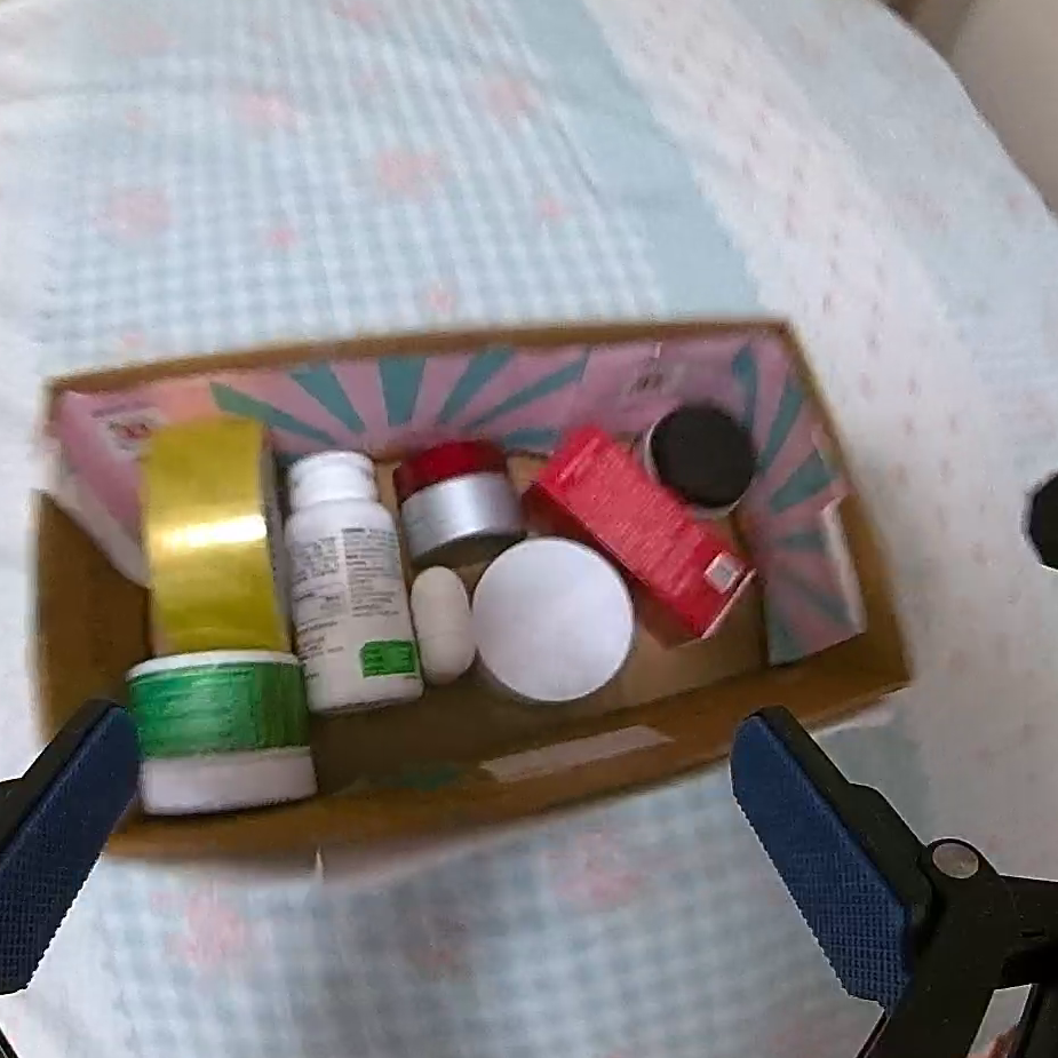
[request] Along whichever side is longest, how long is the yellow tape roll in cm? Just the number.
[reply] 8.1
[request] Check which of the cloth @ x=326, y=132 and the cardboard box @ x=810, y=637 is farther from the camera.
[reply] cloth
